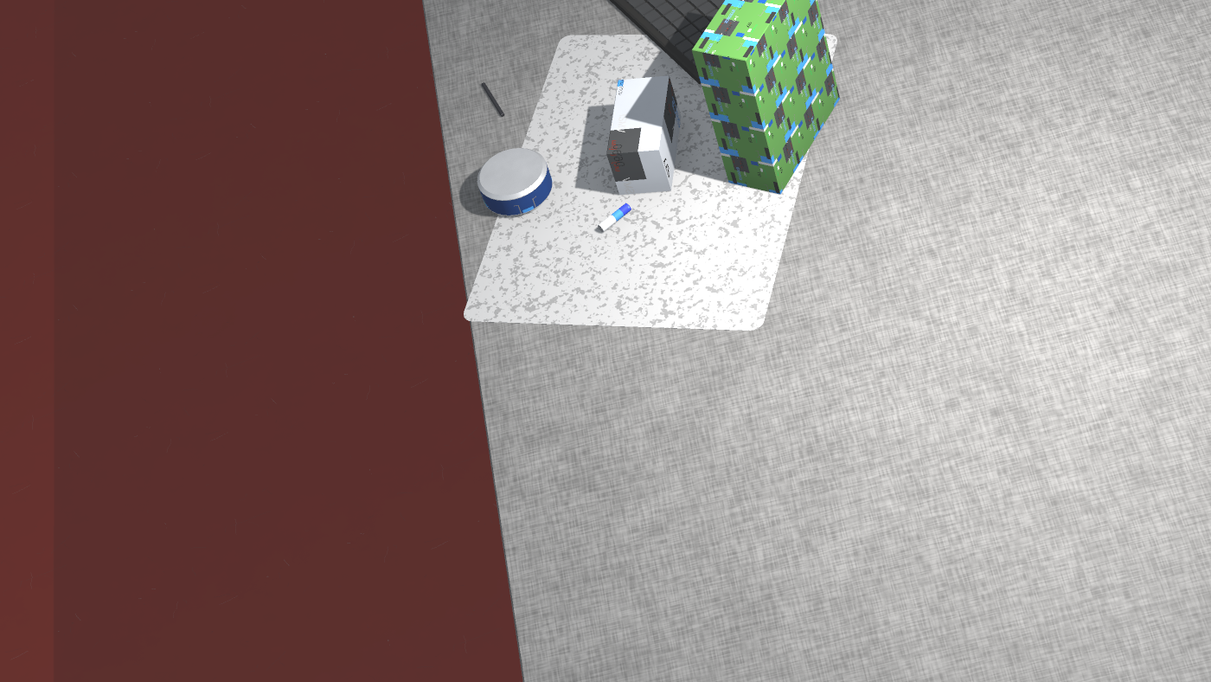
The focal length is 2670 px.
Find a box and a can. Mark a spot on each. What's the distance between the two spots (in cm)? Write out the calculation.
Box: at (765, 86), depth ≈ 297.0 cm
Can: at (515, 182), depth ≈ 313.1 cm
Gap across the image ≈ 30.0 cm
Depth gap = 313.1 − 297.0 = 16.1 cm
Total distance = √(gap across the image² + depth gap²) = √(30.0² + 16.1²) = 34.0 cm
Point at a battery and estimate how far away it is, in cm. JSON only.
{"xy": [614, 217], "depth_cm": 309.2}
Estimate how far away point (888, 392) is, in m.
2.84
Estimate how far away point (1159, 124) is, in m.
3.00
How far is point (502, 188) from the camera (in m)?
3.13
